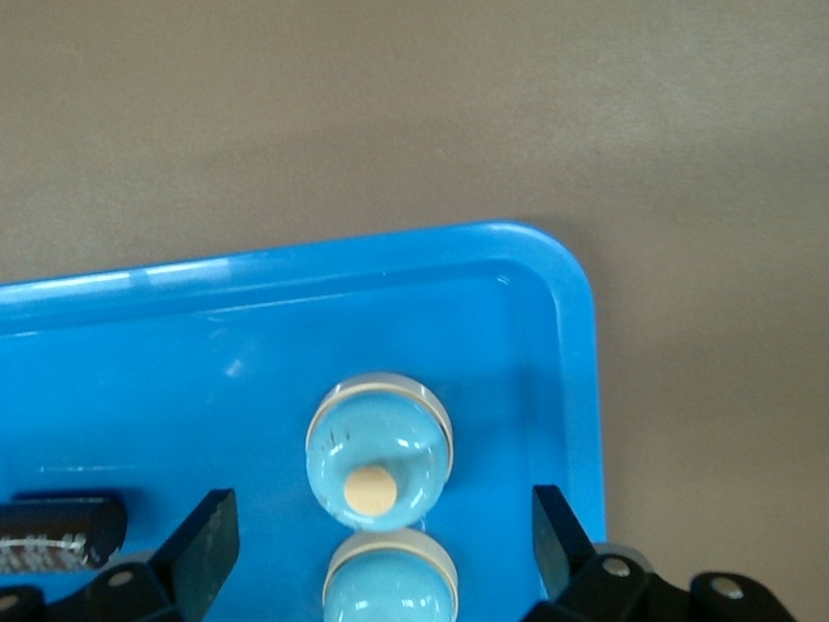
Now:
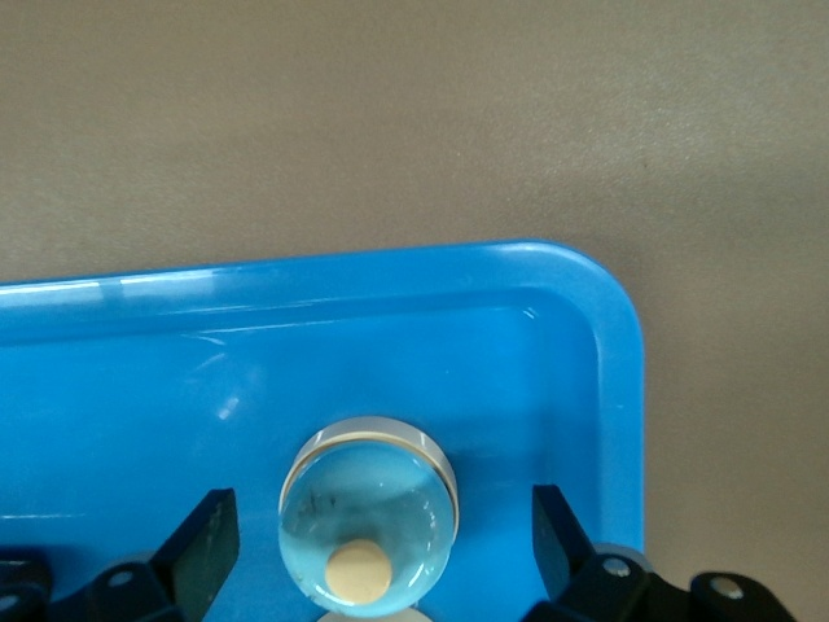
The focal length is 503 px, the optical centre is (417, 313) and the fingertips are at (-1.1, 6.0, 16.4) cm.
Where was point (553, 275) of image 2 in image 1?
[521, 250]
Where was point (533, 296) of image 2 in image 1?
[505, 267]
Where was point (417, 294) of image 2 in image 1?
[409, 268]
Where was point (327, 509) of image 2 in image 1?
[344, 445]
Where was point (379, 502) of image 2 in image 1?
[386, 439]
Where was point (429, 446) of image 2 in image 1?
[427, 395]
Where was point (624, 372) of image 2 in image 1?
[579, 328]
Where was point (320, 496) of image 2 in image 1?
[338, 435]
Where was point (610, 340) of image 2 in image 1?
[567, 302]
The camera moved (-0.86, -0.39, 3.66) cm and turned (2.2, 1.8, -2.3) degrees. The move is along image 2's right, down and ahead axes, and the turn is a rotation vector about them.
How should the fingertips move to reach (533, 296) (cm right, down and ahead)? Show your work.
Match in image 1: (505, 267)
Lens distortion: small
With the camera's turn undone = (505, 267) rotated by (-2.2, -1.8, 2.3) degrees = (490, 290)
Parallax in x = 490 − 533 = -43 px
Pixels from centre = 490 − 417 = 73 px
Depth = (focal length × move right − pixels from centre × move ahead) / parallax = (503 × (-0.86) − 73 × 3.66) / (-43) = (-432.58 − 267.18) / (-43) = -699.76 / (-43) = 16.3 cm
Right of the camera = (x − centre x) × depth / focal length = (533 − 417) × 16.3 / 503 = 3.8 cm
Down from the camera = (y − centre y) × depth / focal length = (296 − 313) × 16.3 / 503 = -0.6 cm
From the fingertips = (right, down, depth) − fingertips = (3.8, -0.6, 16.3) − (-1.1, 6.0, 16.4) = (4.9, -6.6, -0.1) cm
Is that point where the fingertips would close? no
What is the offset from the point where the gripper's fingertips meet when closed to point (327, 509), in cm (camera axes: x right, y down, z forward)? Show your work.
Match in image 1: (344, 445)
Lens distortion: small
With the camera's turn undone = (344, 445) rotated by (-2.2, -1.8, 2.3) degrees = (321, 463)
Parallax in y = 463 − 509 = -46 px
Pixels from centre = 463 − 313 = 150 px
Depth = (focal length × move down − pixels from centre × move ahead) / parallax = (503 × (-0.39) − 150 × 3.66) / (-46) = (-196.17 − 549) / (-46) = -745.17 / (-46) = 16.2 cm
Right of the camera = (x − centre x) × depth / focal length = (327 − 417) × 16.2 / 503 = -2.9 cm
Down from the camera = (y − centre y) × depth / focal length = (509 − 313) × 16.2 / 503 = 6.3 cm
From the fingertips = (right, down, depth) − fingertips = (-2.9, 6.3, 16.2) − (-1.1, 6.0, 16.4) = (-1.8, 0.3, -0.2) cm
Is that point where the fingertips would close? yes
